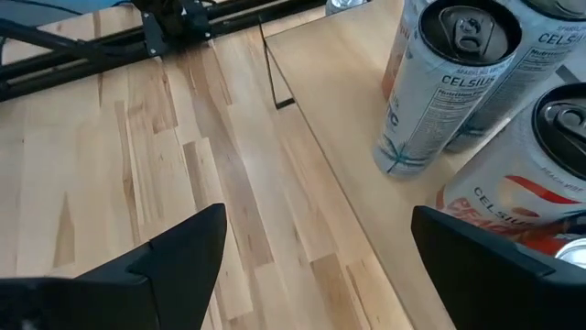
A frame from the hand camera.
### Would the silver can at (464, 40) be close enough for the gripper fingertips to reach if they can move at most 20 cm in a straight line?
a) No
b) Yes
b

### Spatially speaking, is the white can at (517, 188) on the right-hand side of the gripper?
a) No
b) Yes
b

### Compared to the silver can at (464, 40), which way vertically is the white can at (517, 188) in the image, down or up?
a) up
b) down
b

